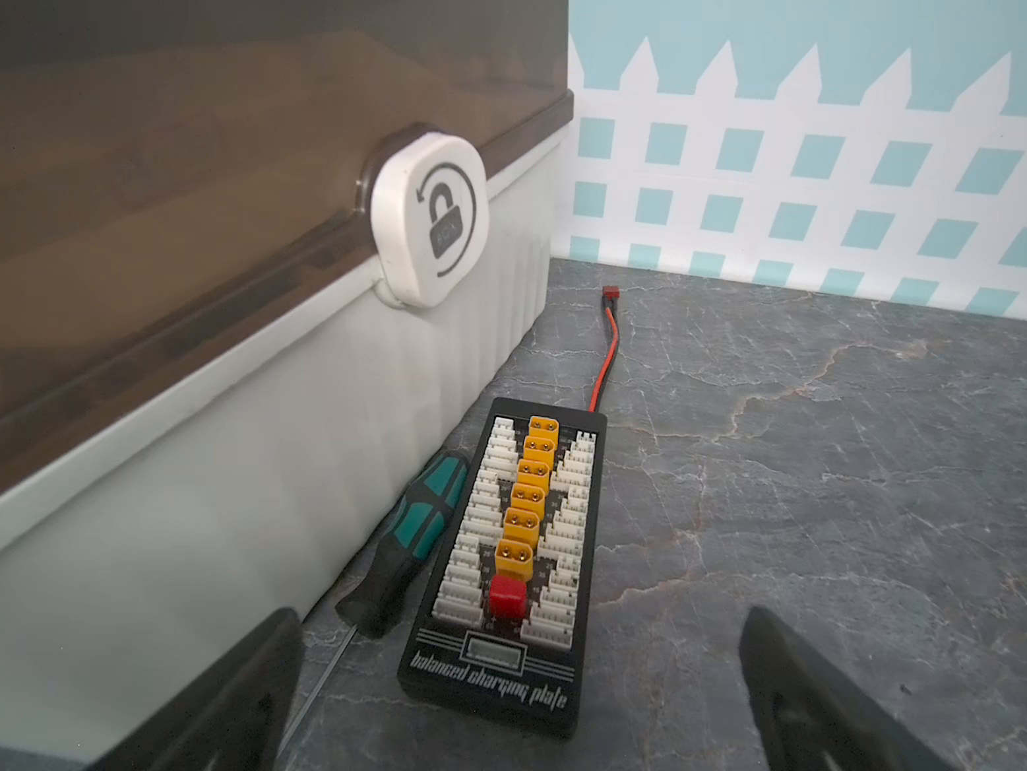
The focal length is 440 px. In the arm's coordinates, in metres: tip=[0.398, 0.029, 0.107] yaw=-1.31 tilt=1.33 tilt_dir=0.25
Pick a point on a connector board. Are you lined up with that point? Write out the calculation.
Connector board: pixel (492, 658)
Going straight down, the gripper lands at: (513, 754)
Offset right in the picture ~ -0.007 m
Offset up in the picture ~ 0.024 m
Picture right, in the arm's axes = (cos(yaw), sin(yaw)) = (cos(-1.31), sin(-1.31)) = (0.258, -0.966)
Picture up, in the arm's axes = (-sin(yaw), cos(yaw)) = (0.966, 0.258)
Move = offset right * picture right + offset up * picture up = -0.007 * (0.258, -0.966) + 0.024 * (0.966, 0.258) = (0.021, 0.013) m
New position = tip + move = (0.398, 0.029) + (0.021, 0.013) = (0.419, 0.042) m
Length of the move = sqrt(0.021**2 + 0.013**2) = 0.025 m
Lined up (within 0.02 m)? 0.025 >= 0.02, so no
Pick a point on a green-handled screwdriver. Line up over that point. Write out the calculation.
Green-handled screwdriver: pixel (369, 608)
Going straight down, the gripper lands at: (513, 754)
Offset right in the picture ~ -0.057 m
Offset up in the picture ~ 0.039 m
Picture right, in the arm's axes = (cos(yaw), sin(yaw)) = (cos(-1.31), sin(-1.31)) = (0.258, -0.966)
Picture up, in the arm's axes = (-sin(yaw), cos(yaw)) = (0.966, 0.258)
Move = offset right * picture right + offset up * picture up = -0.057 * (0.258, -0.966) + 0.039 * (0.966, 0.258) = (0.023, 0.065) m
New position = tip + move = (0.398, 0.029) + (0.023, 0.065) = (0.421, 0.094) m
Length of the move = sqrt(0.023**2 + 0.065**2) = 0.069 m
Lined up to begin with (within 0.02 m)? 0.069 >= 0.02, so no
